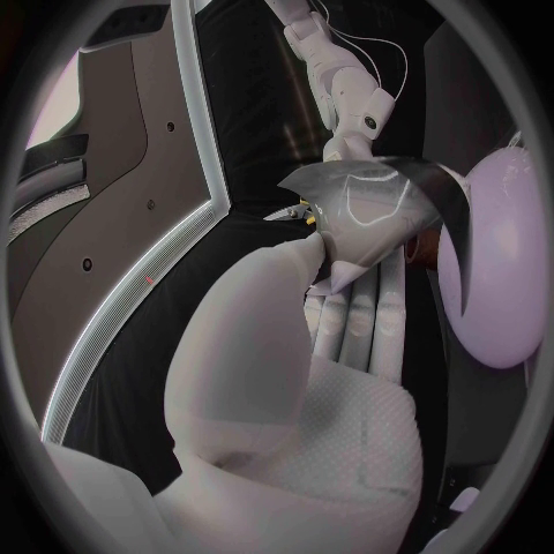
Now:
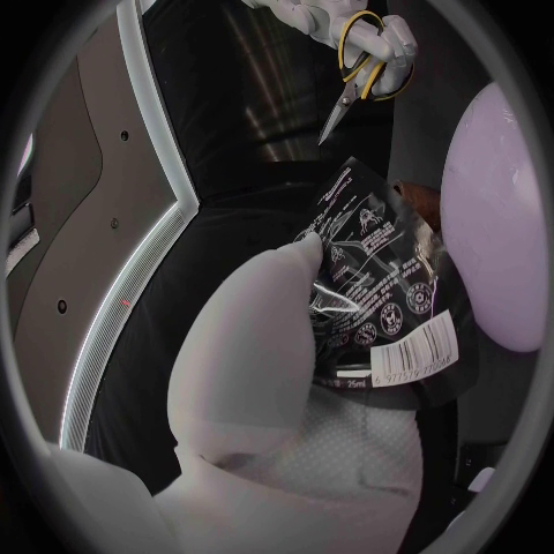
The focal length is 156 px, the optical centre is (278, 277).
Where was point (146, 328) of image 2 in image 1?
[164, 307]
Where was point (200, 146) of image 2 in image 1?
[239, 152]
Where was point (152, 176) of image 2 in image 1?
[191, 170]
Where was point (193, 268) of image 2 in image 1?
[218, 264]
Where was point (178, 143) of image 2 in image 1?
[218, 146]
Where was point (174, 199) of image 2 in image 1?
[209, 196]
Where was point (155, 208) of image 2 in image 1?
[189, 200]
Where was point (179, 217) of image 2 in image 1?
[210, 214]
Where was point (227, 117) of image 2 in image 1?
[268, 132]
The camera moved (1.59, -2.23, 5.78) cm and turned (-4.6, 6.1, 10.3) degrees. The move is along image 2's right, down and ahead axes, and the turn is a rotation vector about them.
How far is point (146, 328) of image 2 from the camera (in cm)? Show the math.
Match in image 1: (164, 307)
Lens distortion: too large to triangulate
Depth by eye ≈ 80.2 cm
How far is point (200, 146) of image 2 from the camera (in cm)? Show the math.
Match in image 1: (239, 152)
Lens distortion: too large to triangulate
Depth by eye ≈ 114.4 cm
